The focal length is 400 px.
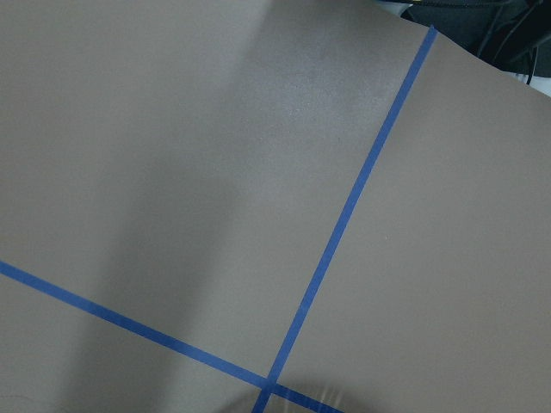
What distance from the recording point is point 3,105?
1.193 ft

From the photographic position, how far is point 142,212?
370 millimetres

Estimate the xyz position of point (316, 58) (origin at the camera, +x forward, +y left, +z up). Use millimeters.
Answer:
(402, -41, 148)

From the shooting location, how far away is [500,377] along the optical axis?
397 millimetres

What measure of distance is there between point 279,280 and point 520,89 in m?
0.329

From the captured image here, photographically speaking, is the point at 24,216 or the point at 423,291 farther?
the point at 423,291

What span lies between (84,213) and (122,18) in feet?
0.628

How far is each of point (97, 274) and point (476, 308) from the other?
0.369m

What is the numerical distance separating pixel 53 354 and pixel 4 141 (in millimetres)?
198

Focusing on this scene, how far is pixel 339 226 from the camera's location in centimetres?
39.1

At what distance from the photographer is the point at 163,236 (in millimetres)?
371

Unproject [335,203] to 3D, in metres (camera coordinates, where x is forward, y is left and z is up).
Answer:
(0.393, -0.059, 0.002)

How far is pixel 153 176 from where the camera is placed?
37.4cm

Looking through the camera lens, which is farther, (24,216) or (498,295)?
(498,295)

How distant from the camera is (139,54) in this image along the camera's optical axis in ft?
1.253

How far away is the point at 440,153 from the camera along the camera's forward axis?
410 mm

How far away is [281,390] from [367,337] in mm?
96

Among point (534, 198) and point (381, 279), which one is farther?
point (534, 198)

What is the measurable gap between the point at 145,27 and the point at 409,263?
347 mm

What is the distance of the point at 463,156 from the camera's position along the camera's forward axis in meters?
0.412

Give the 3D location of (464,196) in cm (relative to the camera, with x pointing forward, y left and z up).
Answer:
(40.9, -19.4, 0.9)
